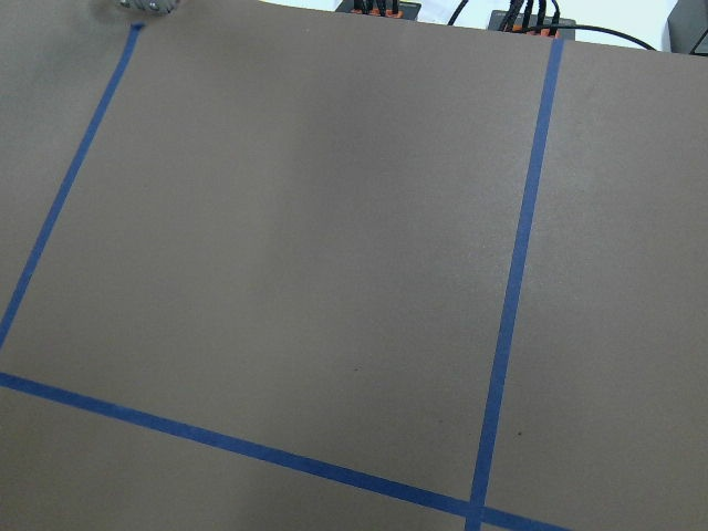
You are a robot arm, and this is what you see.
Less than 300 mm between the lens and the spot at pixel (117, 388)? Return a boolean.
False
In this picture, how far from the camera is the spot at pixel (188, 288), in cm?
About 41.7 cm.
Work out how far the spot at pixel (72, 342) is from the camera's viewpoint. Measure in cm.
About 41.1 cm.
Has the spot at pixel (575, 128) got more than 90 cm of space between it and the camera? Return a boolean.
False
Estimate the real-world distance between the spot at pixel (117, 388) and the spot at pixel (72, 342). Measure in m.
About 0.058 m.
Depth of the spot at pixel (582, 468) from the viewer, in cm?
About 34.6 cm.
